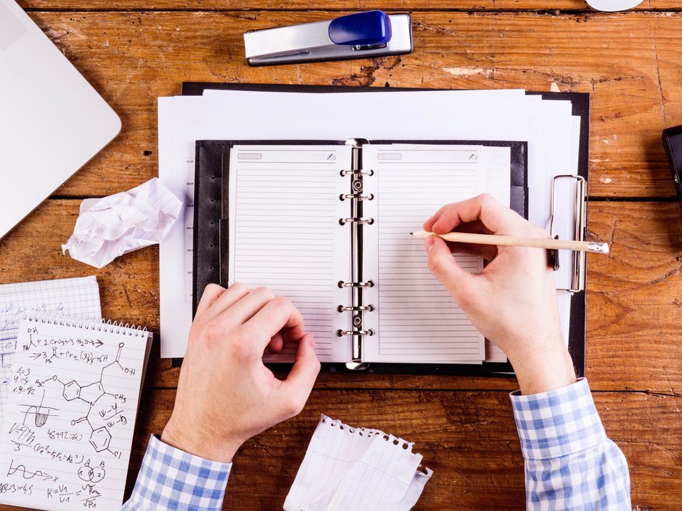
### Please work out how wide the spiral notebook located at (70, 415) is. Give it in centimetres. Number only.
10.6

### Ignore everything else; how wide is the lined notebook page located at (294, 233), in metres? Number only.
0.100

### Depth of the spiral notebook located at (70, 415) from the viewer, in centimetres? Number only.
67.5

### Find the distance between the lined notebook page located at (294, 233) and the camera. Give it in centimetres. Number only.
67.7

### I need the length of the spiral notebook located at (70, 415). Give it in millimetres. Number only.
155

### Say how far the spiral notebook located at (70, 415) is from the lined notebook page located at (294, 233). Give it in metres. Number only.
0.230

